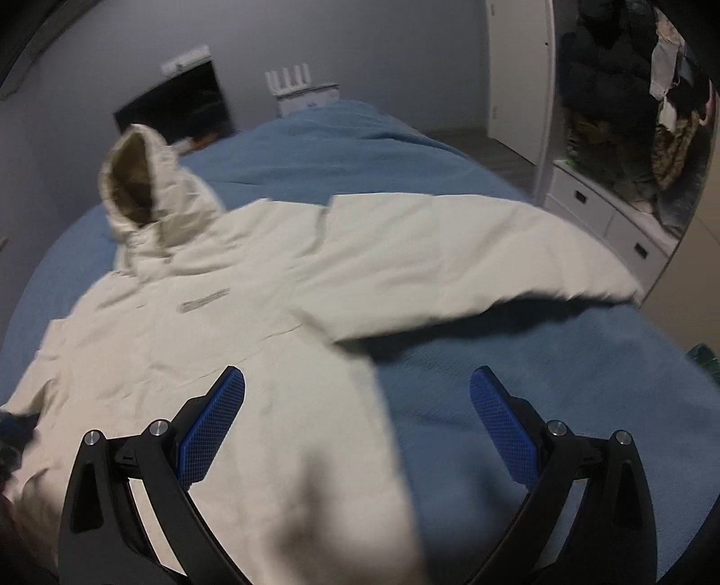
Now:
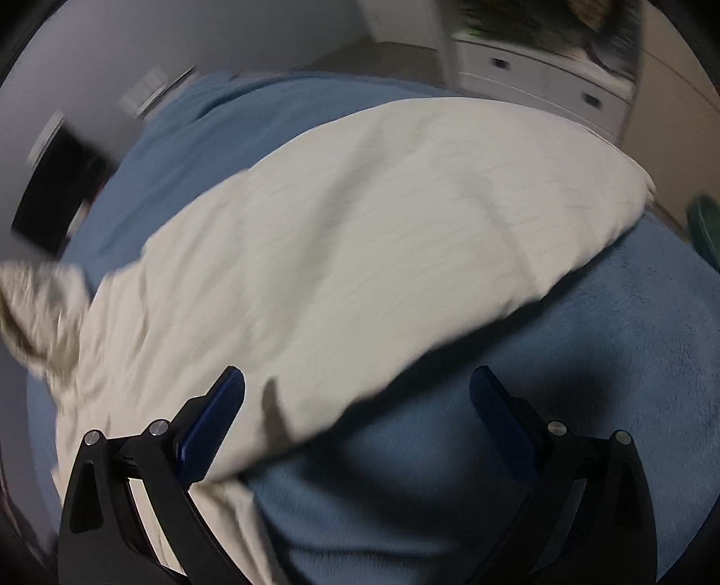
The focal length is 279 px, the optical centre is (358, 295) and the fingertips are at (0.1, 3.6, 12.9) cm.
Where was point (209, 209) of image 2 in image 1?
[411, 204]
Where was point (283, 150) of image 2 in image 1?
[464, 198]
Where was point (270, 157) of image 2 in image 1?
[453, 197]
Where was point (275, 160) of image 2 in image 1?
[458, 200]
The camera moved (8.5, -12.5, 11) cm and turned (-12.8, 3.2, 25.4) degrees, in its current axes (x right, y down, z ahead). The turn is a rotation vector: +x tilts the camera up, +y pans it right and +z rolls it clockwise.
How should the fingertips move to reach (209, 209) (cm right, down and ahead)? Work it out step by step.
Same point in image 1: (411, 204)
Lens distortion: too large to triangulate
Depth ≈ 17.2 cm
Right of the camera ≈ -10.7 cm
Down from the camera ≈ -6.1 cm
From the fingertips = (right, down, depth) - fingertips = (-10.7, -6.1, 17.2) - (0.1, 3.6, 12.9) = (-10.8, -9.7, 4.3) cm
Would closing now pinch that exact spot? no
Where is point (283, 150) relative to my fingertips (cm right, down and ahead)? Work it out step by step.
Same point in image 1: (464, 198)
Lens distortion: too large to triangulate
Depth ≈ 17.1 cm
Right of the camera ≈ -5.2 cm
Down from the camera ≈ -10.1 cm
From the fingertips = (right, down, depth) - fingertips = (-5.2, -10.1, 17.1) - (0.1, 3.6, 12.9) = (-5.3, -13.7, 4.2) cm
Would closing now pinch that exact spot? no
